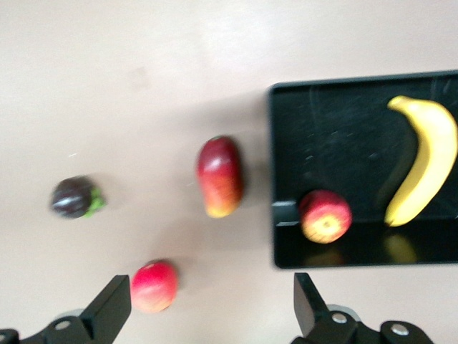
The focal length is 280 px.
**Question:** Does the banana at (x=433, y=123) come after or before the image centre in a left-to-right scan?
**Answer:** after

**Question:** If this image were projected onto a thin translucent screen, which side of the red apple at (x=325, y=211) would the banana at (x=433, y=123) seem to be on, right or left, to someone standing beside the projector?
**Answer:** right

